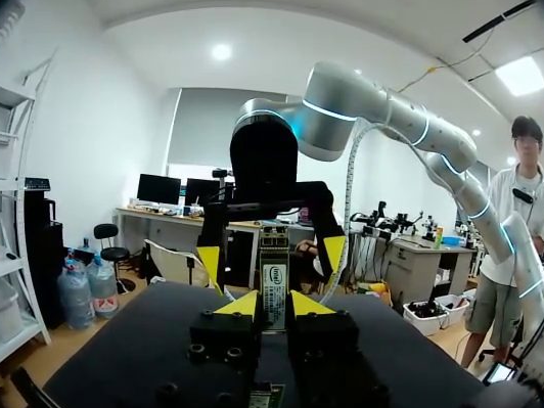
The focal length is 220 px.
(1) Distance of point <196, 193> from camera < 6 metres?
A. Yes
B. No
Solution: A. Yes
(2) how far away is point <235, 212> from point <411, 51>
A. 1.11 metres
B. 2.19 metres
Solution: B. 2.19 metres
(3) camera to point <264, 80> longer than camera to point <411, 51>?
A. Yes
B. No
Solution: A. Yes
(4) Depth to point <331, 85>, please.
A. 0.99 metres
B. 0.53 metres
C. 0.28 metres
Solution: C. 0.28 metres
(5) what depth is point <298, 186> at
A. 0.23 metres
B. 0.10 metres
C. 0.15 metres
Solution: A. 0.23 metres
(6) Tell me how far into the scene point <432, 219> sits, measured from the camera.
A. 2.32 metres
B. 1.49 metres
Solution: A. 2.32 metres
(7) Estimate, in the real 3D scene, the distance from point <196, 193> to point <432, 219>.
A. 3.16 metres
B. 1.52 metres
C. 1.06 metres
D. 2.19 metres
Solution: A. 3.16 metres
